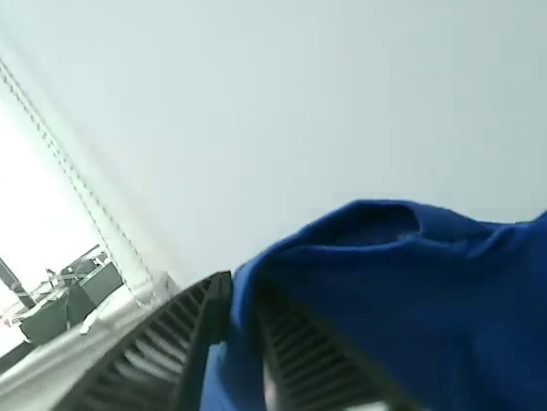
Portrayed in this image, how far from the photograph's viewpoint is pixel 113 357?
3.64 inches

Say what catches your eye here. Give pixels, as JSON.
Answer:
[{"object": "blue shirt", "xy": [421, 297]}]

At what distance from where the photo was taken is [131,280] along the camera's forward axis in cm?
57.0

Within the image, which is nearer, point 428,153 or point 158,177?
point 428,153

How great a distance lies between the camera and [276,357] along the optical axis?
0.10 metres

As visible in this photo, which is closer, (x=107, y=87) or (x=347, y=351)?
(x=347, y=351)

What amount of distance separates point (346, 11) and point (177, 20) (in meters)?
0.19

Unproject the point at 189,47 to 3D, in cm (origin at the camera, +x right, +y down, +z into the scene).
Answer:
(-9.6, -17.9, 50.8)

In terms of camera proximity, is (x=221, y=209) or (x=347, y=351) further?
(x=221, y=209)

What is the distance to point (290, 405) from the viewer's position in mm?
82

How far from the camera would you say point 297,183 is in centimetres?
52.4

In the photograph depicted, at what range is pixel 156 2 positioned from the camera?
500mm

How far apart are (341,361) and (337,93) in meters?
0.43

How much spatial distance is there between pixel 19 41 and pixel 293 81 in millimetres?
334

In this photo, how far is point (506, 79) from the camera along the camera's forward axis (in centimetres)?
46.0

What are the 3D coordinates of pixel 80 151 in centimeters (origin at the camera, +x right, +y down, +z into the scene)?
(-24.1, -6.7, 55.2)

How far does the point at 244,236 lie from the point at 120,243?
161 millimetres

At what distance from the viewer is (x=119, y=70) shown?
525 millimetres
